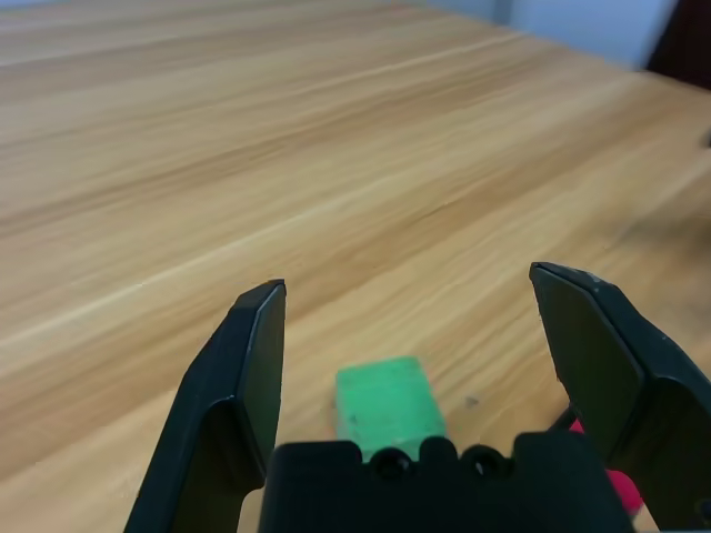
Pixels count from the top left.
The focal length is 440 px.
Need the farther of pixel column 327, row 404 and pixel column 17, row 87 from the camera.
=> Pixel column 17, row 87.
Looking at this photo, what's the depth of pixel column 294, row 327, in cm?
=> 26.2 cm.
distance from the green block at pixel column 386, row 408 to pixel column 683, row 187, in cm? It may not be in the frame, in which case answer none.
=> 35.9 cm.
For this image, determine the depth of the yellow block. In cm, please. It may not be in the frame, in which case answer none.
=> none
